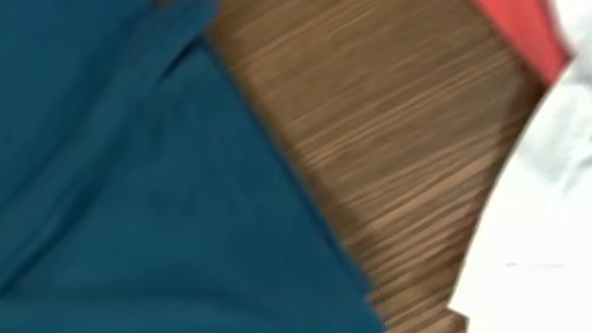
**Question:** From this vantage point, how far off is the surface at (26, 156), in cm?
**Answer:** about 25 centimeters

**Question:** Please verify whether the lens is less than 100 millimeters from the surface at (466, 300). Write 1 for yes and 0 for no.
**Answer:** 0

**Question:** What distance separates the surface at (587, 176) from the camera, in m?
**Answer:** about 0.24 meters

